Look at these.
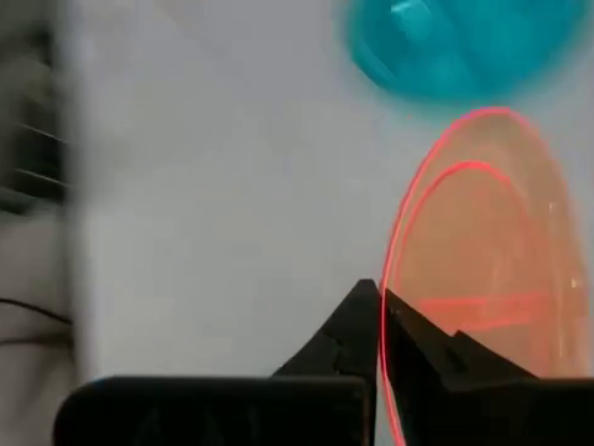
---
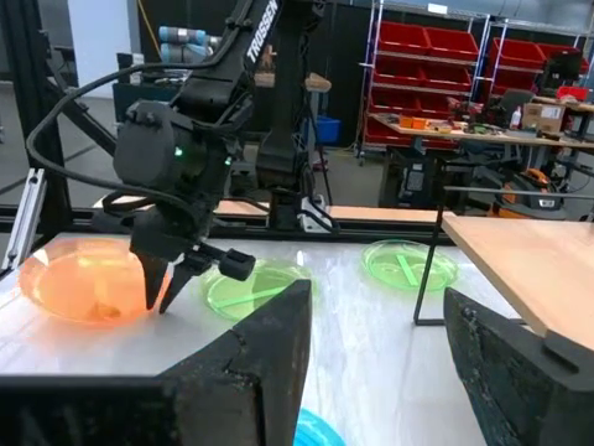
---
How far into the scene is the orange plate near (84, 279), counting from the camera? 19.7 inches.
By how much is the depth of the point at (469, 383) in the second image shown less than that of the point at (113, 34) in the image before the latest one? 11.8 inches.
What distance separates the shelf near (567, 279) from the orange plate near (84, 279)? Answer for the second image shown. 20.1 inches.
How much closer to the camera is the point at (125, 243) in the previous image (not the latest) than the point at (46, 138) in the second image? 10.5 inches.
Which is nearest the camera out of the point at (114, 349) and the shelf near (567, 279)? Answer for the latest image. The shelf near (567, 279).
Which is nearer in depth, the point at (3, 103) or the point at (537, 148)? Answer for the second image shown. The point at (537, 148).
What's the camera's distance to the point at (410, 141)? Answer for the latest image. 120.2 inches.
